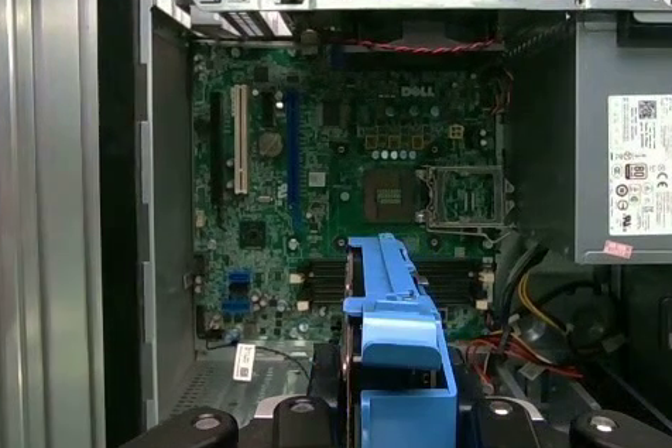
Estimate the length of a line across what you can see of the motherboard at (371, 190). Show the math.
Physical size ≈ 24.4 cm
Opposite edges: (195, 192), (504, 189)
Apparent size = √((504 - 195)² + (192 - 189)²) = 309 px
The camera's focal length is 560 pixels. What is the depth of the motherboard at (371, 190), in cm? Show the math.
Depth = focal length · physical size / apparent size = 560 · 24.4 / 309 = 44.2 cm
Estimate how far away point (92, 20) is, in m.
0.466
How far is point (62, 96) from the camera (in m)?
0.467
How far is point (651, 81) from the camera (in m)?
0.307
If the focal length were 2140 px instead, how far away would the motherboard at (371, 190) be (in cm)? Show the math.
Depth = focal length · physical size / apparent size = 2140 · 24.4 / 309 = 169.0 cm
